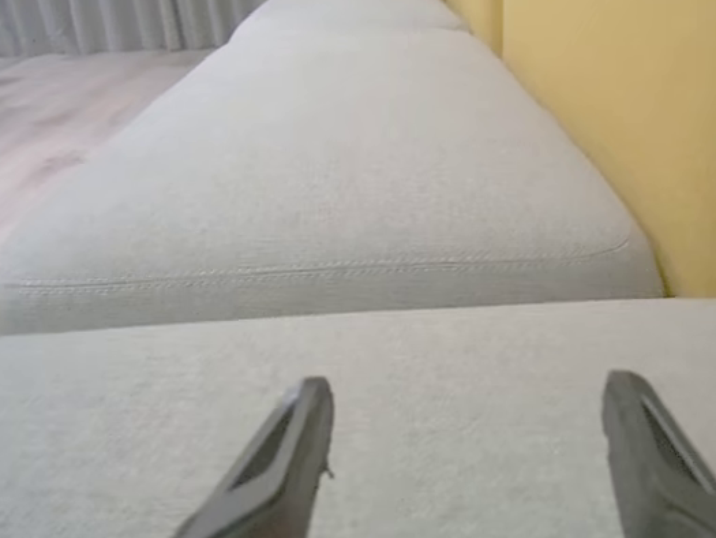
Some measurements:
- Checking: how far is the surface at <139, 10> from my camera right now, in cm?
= 349.4
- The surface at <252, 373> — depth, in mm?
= 316
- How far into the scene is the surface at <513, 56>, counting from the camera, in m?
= 1.274
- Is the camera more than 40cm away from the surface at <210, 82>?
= Yes
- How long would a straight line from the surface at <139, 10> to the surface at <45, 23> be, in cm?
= 44.7
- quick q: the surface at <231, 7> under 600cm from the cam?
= Yes
